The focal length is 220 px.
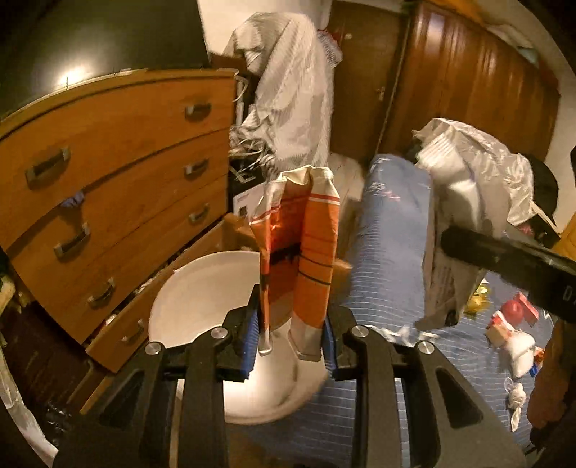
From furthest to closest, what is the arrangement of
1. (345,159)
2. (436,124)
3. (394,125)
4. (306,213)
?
(345,159) → (394,125) → (436,124) → (306,213)

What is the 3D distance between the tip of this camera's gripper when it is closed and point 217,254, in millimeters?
218

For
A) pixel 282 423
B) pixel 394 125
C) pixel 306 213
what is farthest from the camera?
pixel 394 125

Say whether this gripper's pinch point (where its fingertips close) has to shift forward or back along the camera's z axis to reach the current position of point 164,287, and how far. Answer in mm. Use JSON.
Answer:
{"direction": "forward", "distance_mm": 119}

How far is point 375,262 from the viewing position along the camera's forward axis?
1.361 feet

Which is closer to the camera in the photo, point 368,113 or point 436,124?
point 436,124

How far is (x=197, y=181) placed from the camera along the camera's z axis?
642 millimetres

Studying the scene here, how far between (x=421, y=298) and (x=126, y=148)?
674 millimetres

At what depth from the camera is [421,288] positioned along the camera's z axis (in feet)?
1.24

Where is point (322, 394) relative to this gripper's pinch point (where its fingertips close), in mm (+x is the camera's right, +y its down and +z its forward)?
(40, 157, 92)

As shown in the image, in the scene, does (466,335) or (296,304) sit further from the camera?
(466,335)

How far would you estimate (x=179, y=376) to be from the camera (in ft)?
0.20

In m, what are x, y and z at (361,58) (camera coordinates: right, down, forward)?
(0.772, -1.961, 1.713)

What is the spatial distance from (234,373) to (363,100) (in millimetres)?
2626

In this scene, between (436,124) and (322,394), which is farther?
(436,124)

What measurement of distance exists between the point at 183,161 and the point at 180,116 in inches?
5.25

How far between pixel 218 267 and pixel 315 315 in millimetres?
268

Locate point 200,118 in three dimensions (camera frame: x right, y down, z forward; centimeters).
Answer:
(-25.2, -33.9, 52.1)

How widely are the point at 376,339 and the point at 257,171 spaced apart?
0.95 m

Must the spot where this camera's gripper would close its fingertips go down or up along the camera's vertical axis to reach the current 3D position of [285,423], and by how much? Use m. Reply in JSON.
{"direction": "down", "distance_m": 0.185}

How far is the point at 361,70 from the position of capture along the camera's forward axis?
70.64 inches

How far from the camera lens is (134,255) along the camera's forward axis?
49.0cm

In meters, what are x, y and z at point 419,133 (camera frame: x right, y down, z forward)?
(1.053, -0.862, 1.432)

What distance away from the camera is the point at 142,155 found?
402mm

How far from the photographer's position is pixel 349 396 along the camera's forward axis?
210mm

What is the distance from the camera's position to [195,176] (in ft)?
2.03

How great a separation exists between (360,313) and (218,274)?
0.23m
